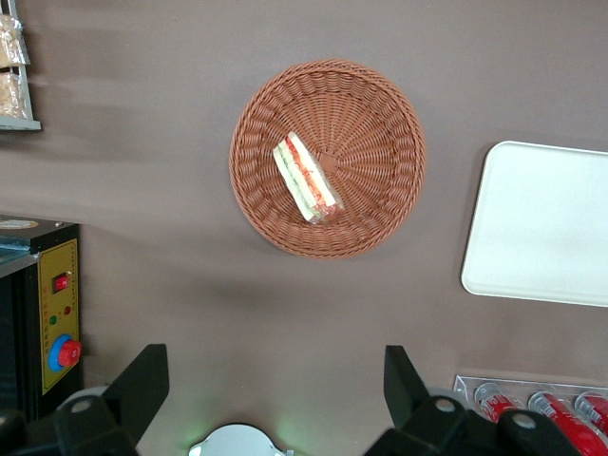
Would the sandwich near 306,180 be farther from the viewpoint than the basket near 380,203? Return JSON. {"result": false}
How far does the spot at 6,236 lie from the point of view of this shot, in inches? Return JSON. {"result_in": 19.9}
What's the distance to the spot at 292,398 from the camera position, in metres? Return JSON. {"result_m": 0.699}
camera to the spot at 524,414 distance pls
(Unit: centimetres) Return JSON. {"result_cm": 9.7}
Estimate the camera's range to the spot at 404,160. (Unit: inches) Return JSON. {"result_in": 22.7}
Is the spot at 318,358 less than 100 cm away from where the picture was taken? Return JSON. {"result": true}
